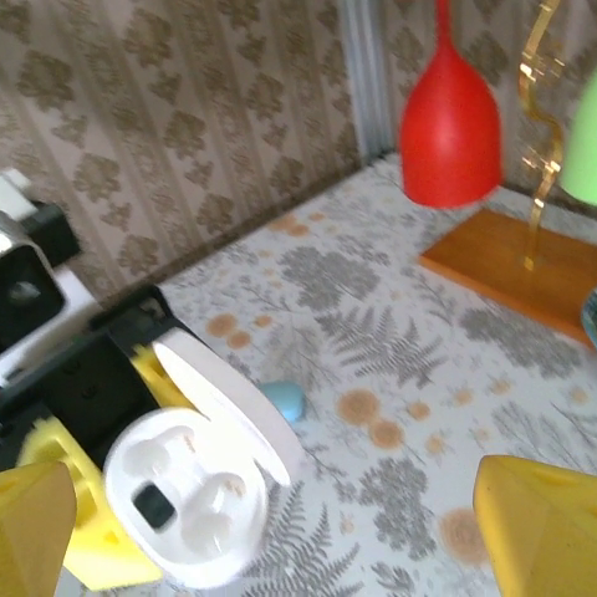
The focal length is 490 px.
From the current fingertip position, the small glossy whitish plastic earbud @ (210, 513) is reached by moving 0.7 in to the left, 1.7 in down and 1.2 in forward.
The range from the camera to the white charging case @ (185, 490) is 5.8 in.
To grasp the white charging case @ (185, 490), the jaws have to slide left.
